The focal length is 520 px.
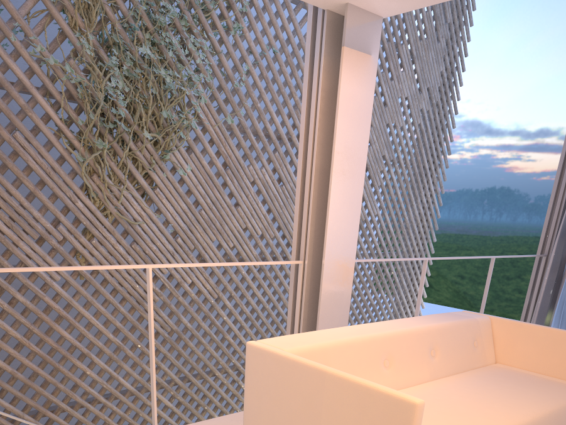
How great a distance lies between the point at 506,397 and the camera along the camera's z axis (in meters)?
1.32

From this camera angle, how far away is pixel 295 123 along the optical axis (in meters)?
3.98

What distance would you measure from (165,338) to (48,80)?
1392mm

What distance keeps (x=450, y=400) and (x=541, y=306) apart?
1899 mm

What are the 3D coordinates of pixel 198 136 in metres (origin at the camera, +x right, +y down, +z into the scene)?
(-0.49, -0.40, 3.37)

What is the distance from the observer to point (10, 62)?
2601 millimetres

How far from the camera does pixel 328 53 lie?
182cm

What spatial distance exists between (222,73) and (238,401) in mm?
2091

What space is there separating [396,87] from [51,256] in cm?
315

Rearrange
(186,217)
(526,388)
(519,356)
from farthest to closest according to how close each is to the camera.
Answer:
(186,217) > (519,356) > (526,388)

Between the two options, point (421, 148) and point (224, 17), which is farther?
point (421, 148)

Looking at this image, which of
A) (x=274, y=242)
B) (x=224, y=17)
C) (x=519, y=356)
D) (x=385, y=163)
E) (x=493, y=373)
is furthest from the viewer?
(x=274, y=242)

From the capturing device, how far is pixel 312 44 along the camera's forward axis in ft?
6.07

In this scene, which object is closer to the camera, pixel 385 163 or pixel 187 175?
pixel 187 175

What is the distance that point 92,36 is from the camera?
2.89 metres

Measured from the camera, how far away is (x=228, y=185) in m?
3.54

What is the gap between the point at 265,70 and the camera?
3.73 meters

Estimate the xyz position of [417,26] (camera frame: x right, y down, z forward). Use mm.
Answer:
(1069, -1363, 5097)

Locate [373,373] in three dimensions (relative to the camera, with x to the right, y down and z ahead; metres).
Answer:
(0.24, 0.39, 1.32)

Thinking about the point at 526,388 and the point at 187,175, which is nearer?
the point at 526,388

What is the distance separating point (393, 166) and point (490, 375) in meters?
3.60

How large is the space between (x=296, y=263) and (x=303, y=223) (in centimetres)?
13

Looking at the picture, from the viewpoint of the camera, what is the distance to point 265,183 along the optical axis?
12.4ft
